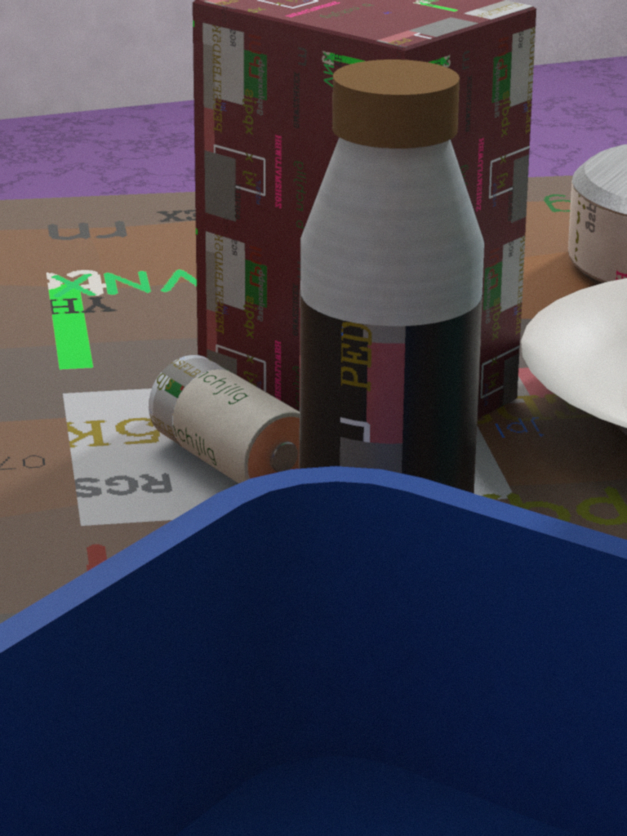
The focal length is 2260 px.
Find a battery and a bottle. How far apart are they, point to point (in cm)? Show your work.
Battery: pixel (224, 420), depth ~ 63.1 cm
Bottle: pixel (392, 283), depth ~ 53.4 cm
Difference across the image ~ 5.4 cm
Depth difference = 63.1 - 53.4 = 9.7 cm
Straight-line distance = sqrt(difference across the image**2 + depth difference**2) = sqrt(5.4**2 + 9.7**2) = 11.1 cm
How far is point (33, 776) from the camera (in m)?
0.433
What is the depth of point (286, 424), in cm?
62.6
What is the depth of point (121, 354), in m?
0.728
